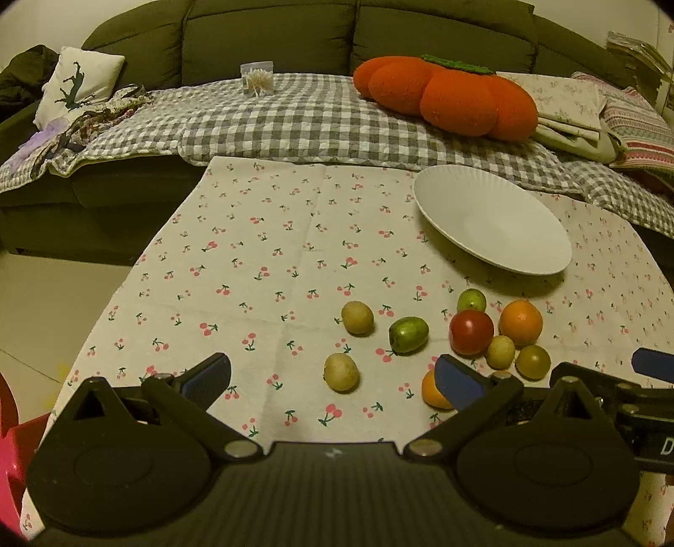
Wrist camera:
Is the grey checked blanket at (303,118) more distant from the camera than 30 cm? (yes/no)
yes
Pixel (520,367) and pixel (568,466): which one is nearer to the camera?
pixel (568,466)
Work out how far pixel (217,168) is from the camera's viewpoint. [centimeters] No need to be exact.
43
What depth does the camera see pixel (400,100) at, in centimeters? No need to be exact.
44
